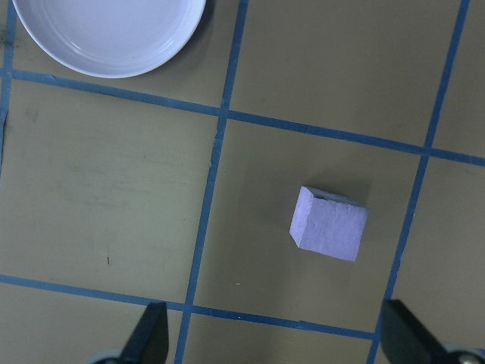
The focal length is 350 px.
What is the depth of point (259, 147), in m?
0.400
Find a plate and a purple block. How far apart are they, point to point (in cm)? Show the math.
Plate: pixel (101, 38), depth ≈ 37.4 cm
Purple block: pixel (329, 221), depth ≈ 35.5 cm
Gap in the image plane ≈ 30.7 cm
Depth gap = 37.4 - 35.5 = 1.9 cm
Distance = √(gap in the image plane² + depth gap²) = √(30.7² + 1.9²) = 30.8 cm
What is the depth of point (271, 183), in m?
0.407
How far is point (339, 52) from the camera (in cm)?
38.8
